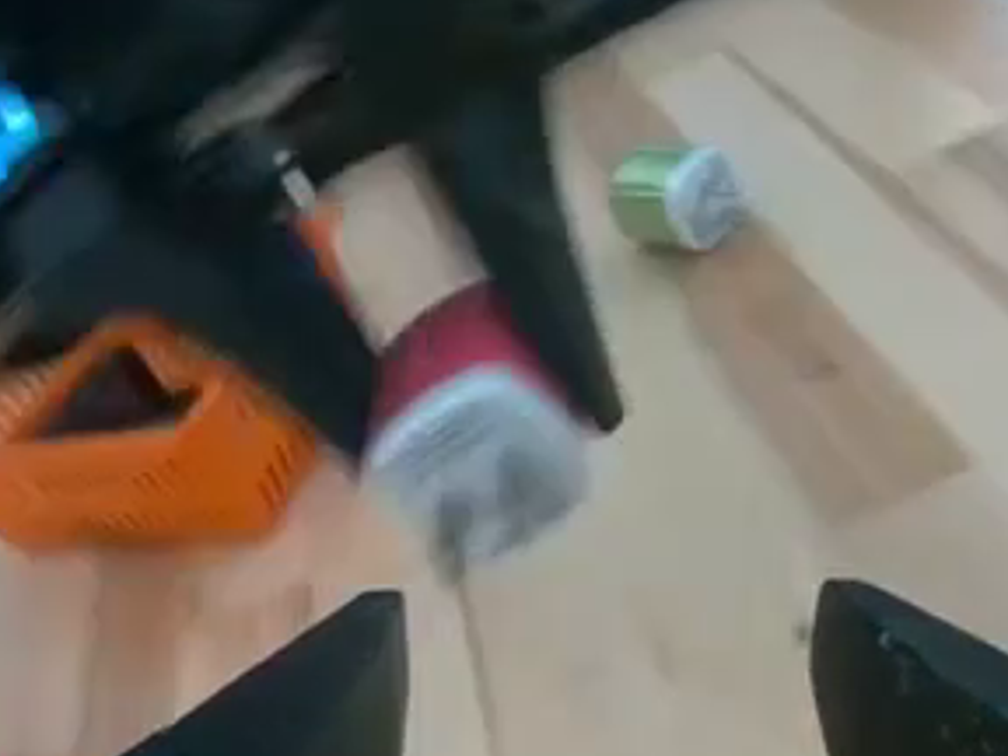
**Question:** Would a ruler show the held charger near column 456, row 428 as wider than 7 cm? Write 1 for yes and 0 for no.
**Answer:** 0

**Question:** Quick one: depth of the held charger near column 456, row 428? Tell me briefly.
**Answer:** 16.3 cm from the camera.

